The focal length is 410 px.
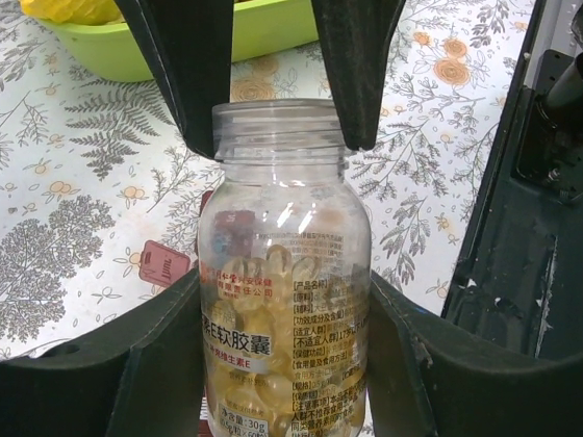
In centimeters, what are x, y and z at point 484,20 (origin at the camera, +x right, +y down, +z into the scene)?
(23.5, -24.1, 49.6)

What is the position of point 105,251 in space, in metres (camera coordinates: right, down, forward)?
(-0.143, 0.025, 0.313)

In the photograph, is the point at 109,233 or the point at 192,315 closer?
the point at 192,315

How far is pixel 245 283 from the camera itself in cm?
10.0

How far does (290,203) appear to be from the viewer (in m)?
0.10

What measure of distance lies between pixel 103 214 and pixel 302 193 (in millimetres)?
272

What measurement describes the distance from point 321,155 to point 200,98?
0.126 ft

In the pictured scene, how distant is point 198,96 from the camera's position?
0.11 m

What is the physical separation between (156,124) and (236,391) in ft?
1.05

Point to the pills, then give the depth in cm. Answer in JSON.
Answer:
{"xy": [278, 400], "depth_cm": 10.2}

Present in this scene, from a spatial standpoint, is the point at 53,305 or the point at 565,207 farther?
the point at 565,207

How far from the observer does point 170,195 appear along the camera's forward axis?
341 mm

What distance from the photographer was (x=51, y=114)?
0.37 m

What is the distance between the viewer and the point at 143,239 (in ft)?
1.05

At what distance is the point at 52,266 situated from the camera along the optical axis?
0.995ft

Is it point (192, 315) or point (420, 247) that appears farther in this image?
point (420, 247)

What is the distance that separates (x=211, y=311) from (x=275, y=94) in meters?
0.33

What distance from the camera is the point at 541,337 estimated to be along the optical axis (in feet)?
1.03

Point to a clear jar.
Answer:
(283, 197)
